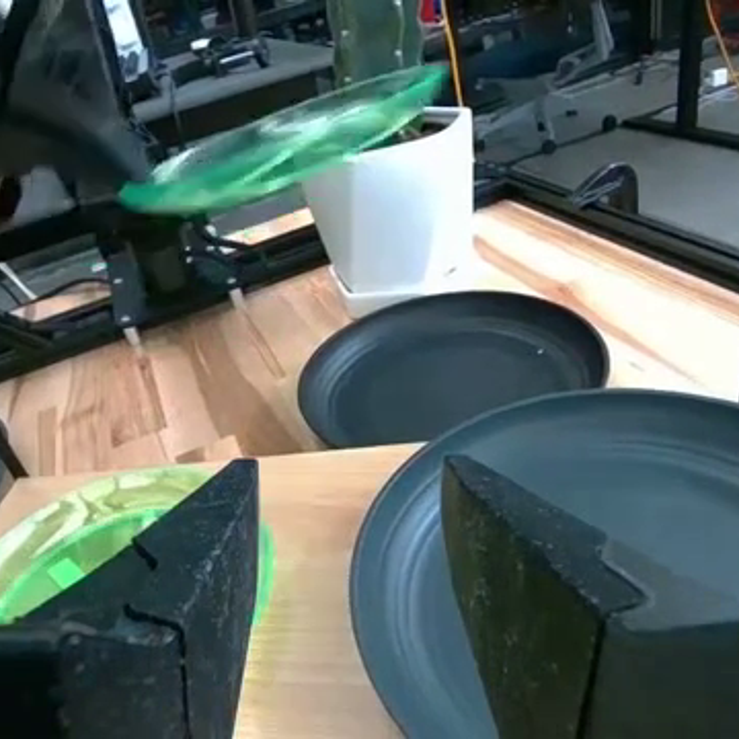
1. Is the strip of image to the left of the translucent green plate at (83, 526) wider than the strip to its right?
no
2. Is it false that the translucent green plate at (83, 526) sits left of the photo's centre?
no
